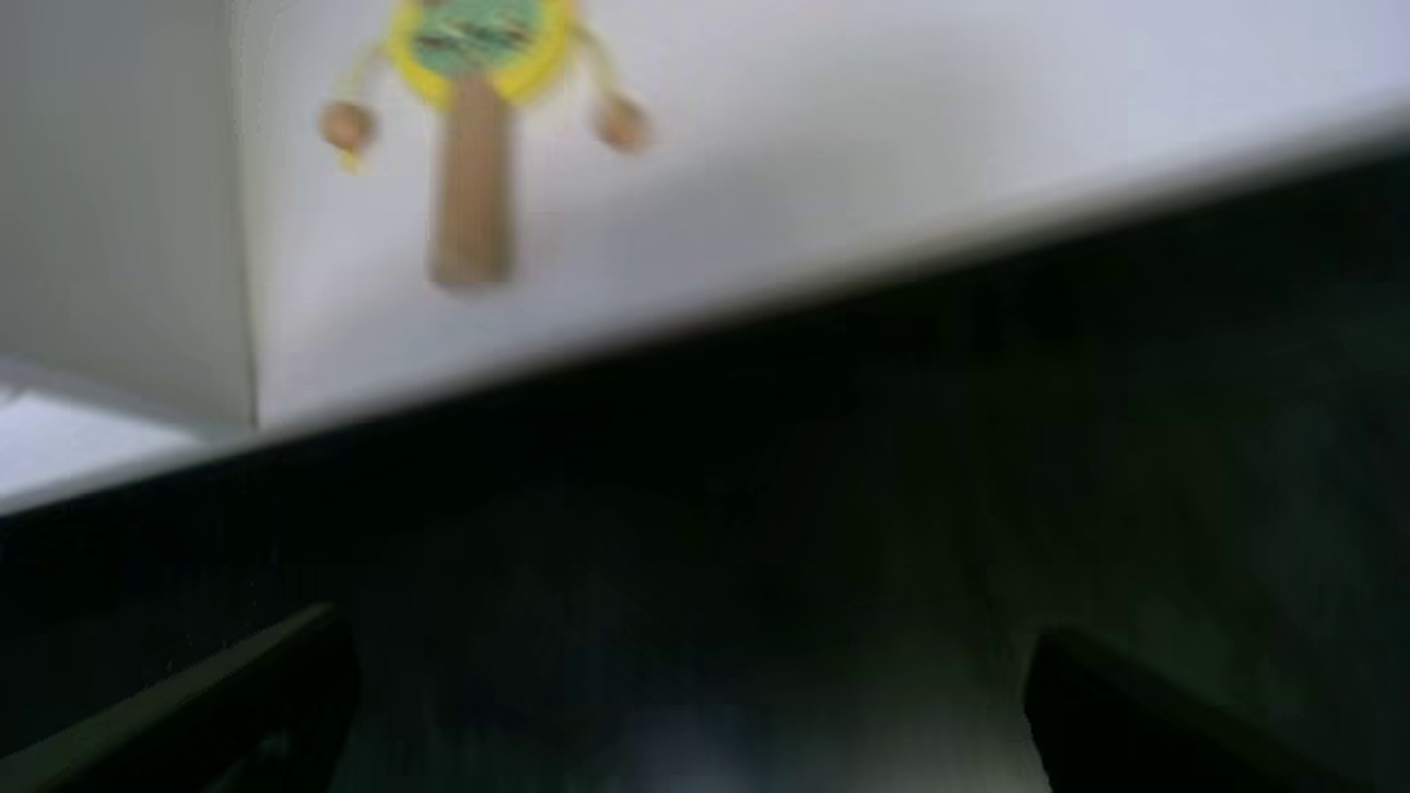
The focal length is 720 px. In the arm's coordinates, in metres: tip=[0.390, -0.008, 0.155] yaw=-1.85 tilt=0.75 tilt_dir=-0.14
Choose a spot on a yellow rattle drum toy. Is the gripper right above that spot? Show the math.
Yellow rattle drum toy: pixel (470, 89)
Where the gripper would land: (756, 604)
Offset right in the picture ≈ -0.074 m
Offset up in the picture ≈ 0.134 m
Picture right, in the arm's axes = (cos(yaw), sin(yaw)) = (cos(-1.85), sin(-1.85)) = (-0.276, -0.961)
Picture up, in the arm's axes = (-sin(yaw), cos(yaw)) = (0.961, -0.276)
Move = offset right · picture right + offset up · picture up = -0.074 · (-0.276, -0.961) + 0.134 · (0.961, -0.276) = (0.149, 0.034) m
New position = tip + move = (0.390, -0.008) + (0.149, 0.034) = (0.539, 0.026) m
Length of the move = √(0.149² + 0.034²) = 0.153 m
Lined up (within 0.02 m)? 0.153 ≥ 0.02, so no
